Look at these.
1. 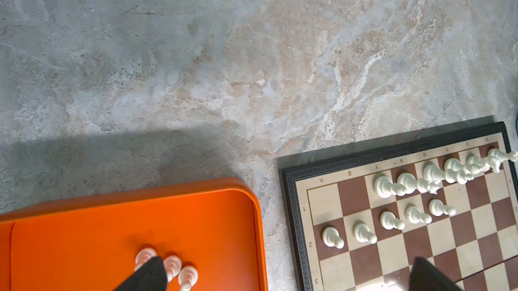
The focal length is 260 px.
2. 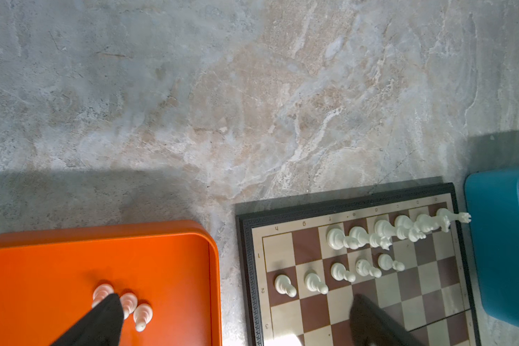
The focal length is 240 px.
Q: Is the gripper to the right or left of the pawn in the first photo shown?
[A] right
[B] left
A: B
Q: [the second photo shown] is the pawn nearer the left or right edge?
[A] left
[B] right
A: A
